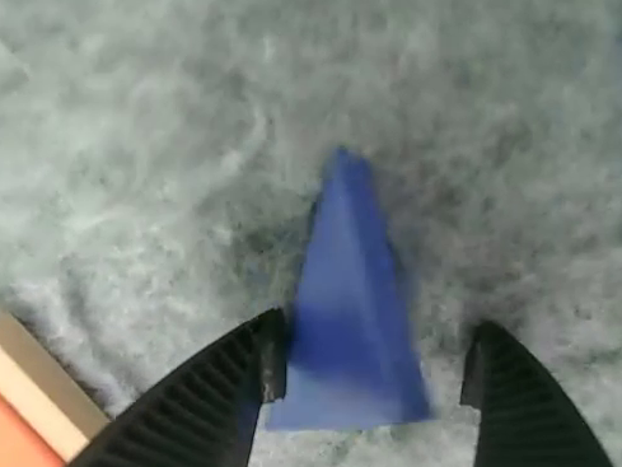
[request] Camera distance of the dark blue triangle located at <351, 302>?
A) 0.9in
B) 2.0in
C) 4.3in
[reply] C
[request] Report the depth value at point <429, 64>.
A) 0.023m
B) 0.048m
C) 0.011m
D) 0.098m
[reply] D
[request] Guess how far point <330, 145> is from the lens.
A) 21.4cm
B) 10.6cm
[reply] B
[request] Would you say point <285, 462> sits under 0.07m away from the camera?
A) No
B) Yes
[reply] A
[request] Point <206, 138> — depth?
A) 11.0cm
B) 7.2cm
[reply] A
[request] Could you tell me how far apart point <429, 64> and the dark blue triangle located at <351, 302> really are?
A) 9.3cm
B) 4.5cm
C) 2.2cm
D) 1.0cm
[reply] B
